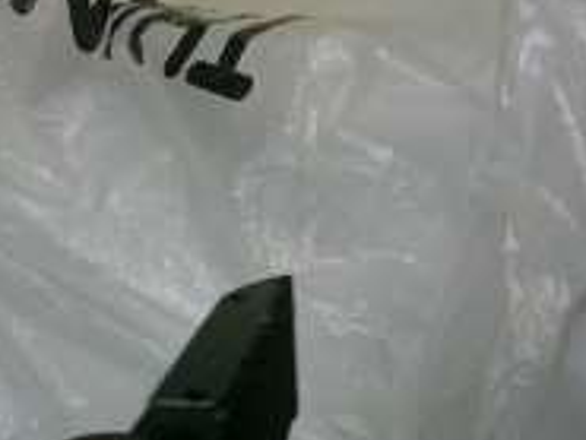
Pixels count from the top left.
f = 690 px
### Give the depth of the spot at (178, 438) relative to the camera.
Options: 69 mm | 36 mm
69 mm

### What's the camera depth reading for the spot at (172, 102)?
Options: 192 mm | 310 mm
192 mm

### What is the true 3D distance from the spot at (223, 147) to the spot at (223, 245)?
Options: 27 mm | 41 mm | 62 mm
27 mm

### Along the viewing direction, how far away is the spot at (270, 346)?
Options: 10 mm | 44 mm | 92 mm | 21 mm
92 mm

